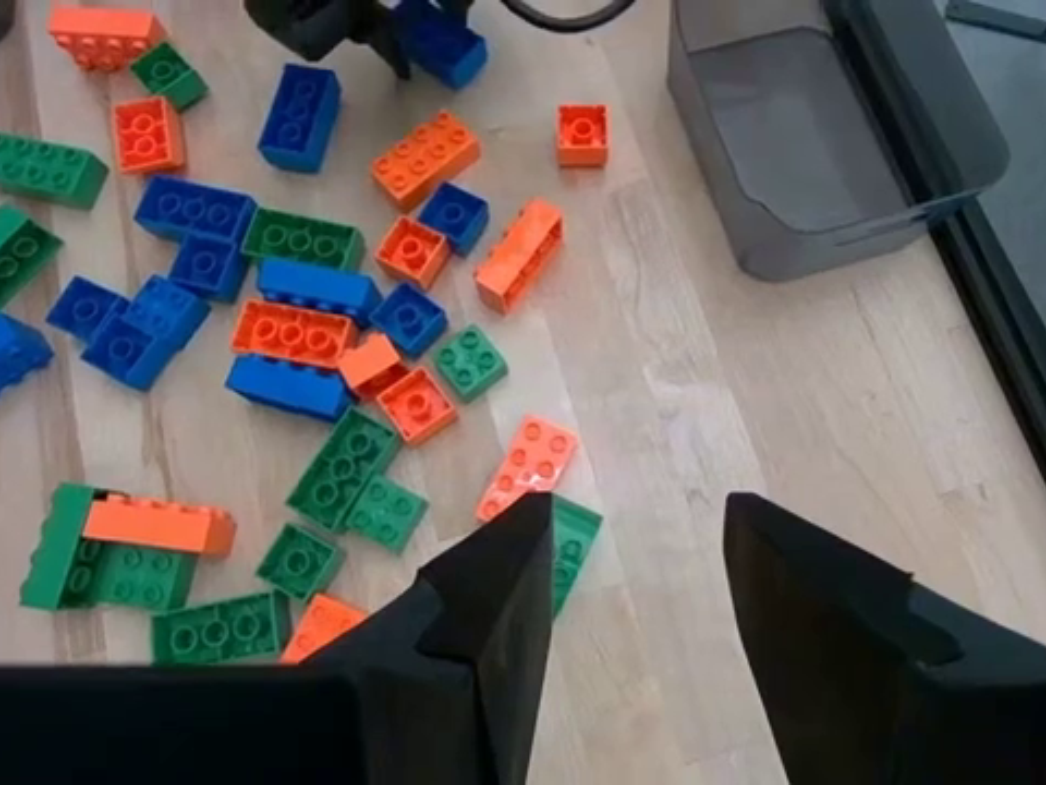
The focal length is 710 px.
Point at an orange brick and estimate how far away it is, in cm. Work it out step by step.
Pixel: (439, 149)
Opposite edges: (385, 190), (467, 128)
Span in the image = √((467 − 385)² + (190 − 128)²) = 103 px
Physical span ≈ 6.5 cm
Distance from the camera = focal length × physical span ÷ span in the image = 710 × 6.5 ÷ 103 = 44.8 cm
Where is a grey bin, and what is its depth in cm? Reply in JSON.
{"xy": [818, 86], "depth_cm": 48.1}
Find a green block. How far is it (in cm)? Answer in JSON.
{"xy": [3, 251], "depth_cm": 41.5}
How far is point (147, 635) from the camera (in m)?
0.380
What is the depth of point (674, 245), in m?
0.447
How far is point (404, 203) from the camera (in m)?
0.438
